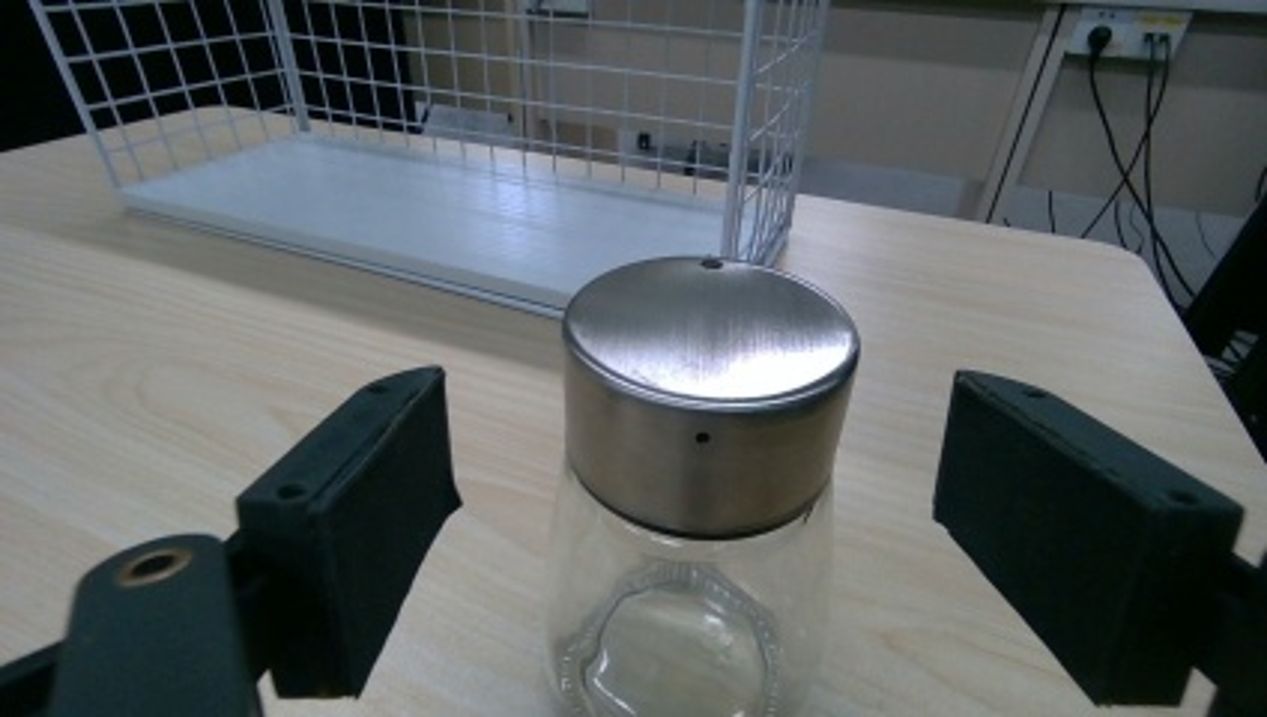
Hey, how wide's the brushed metal lid seen at (709,345), in centimetres? Tell me briefly. Answer: 4.7 centimetres or so.
What depth would a depth sensor at the camera report for the brushed metal lid seen at (709,345), in centimetres? Answer in a sentence. Answer: Its depth is about 10.9 centimetres.
